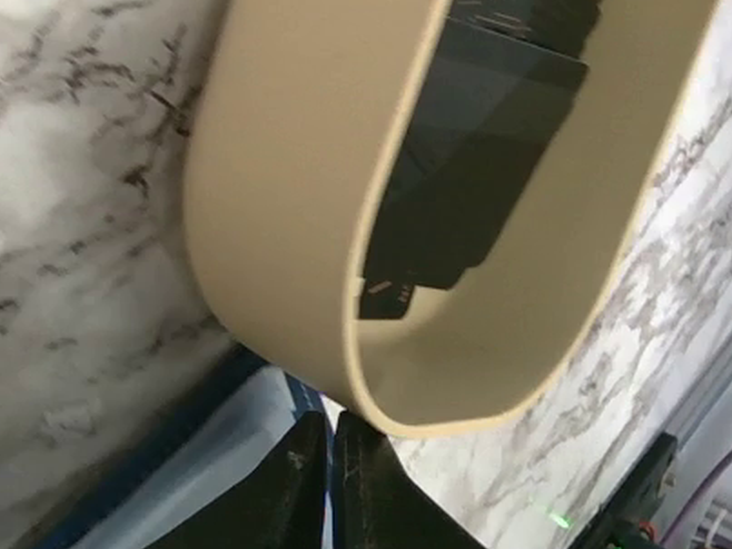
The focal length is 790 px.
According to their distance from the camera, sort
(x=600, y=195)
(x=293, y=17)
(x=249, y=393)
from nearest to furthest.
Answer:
(x=293, y=17) → (x=249, y=393) → (x=600, y=195)

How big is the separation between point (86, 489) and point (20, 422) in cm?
2.2

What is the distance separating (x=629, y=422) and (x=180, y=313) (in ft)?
1.106

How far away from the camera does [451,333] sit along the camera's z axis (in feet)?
0.634

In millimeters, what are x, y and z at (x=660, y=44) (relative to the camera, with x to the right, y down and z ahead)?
(67, -52, 183)

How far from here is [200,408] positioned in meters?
0.155

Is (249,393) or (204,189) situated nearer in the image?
(204,189)

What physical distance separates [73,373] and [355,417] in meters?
0.047

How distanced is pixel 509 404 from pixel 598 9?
95mm

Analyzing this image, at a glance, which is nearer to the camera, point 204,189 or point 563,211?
point 204,189

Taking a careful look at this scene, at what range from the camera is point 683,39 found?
181 mm

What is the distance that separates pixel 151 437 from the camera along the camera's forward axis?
5.80 inches

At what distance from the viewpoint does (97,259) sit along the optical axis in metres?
0.126

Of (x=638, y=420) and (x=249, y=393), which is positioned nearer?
(x=249, y=393)

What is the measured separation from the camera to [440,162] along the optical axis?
6.72 inches

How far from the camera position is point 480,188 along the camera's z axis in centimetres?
18.5

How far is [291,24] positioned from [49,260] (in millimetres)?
50

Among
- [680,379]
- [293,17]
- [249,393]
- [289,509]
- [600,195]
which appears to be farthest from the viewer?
[680,379]

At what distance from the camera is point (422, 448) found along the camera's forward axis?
239 mm

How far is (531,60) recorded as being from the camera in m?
0.174

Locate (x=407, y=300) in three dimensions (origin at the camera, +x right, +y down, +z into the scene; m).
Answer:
(0.010, 0.007, 0.188)

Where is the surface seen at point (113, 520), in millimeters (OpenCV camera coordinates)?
(-46, 45, 140)
